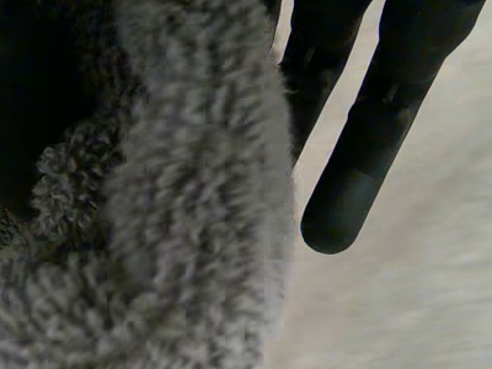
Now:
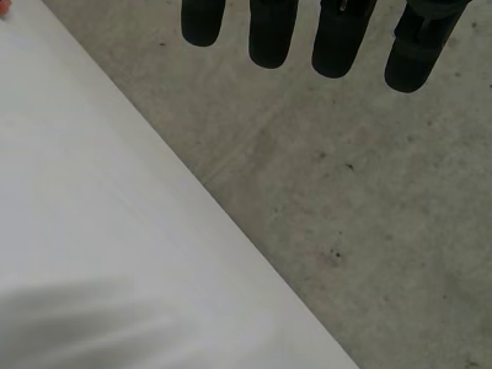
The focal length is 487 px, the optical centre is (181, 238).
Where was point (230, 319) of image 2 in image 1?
out of view
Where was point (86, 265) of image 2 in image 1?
out of view
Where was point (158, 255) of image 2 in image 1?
out of view
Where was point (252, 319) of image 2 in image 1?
out of view
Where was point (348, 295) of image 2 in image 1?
out of view
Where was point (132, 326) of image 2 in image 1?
out of view
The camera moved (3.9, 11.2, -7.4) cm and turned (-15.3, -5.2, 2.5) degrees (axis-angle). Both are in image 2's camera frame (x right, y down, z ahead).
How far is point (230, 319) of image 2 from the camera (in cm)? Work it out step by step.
Same point in image 1: out of view, so can't triangulate
Estimated depth ≈ 42.1 cm
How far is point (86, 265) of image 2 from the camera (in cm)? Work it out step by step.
Same point in image 1: out of view, so can't triangulate
Estimated depth ≈ 31.5 cm
